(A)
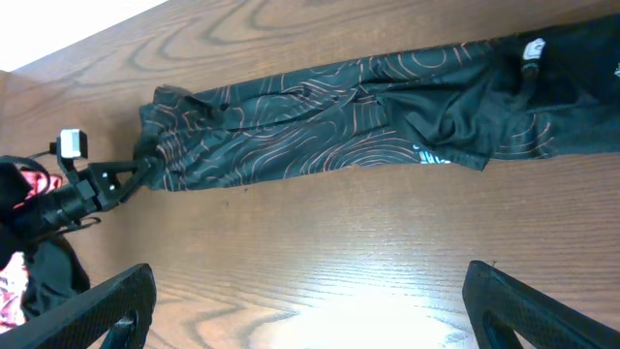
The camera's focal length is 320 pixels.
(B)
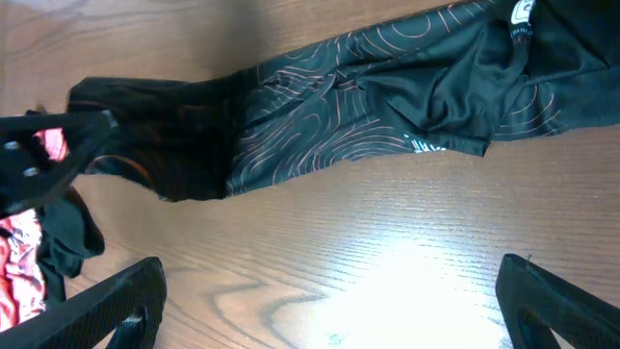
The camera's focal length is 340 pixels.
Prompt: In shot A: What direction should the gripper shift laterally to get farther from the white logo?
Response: left

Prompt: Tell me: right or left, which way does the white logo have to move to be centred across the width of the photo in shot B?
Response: left

